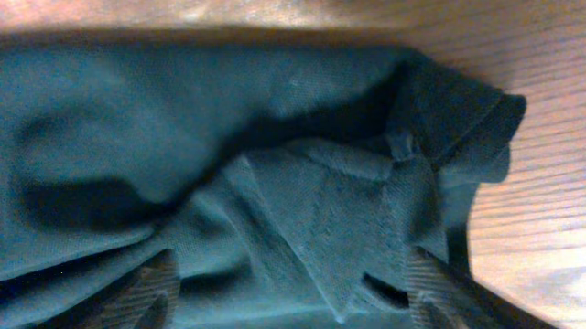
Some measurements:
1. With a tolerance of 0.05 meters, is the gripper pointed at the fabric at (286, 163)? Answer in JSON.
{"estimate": true}
